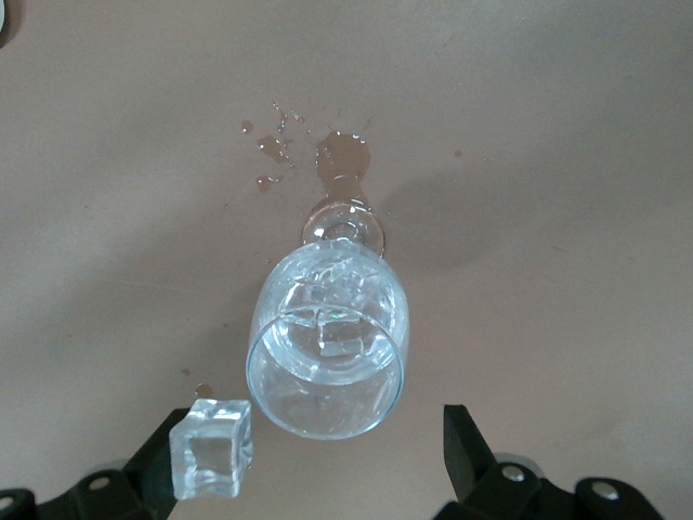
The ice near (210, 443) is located 0.044 meters from the end effector's fingertips.
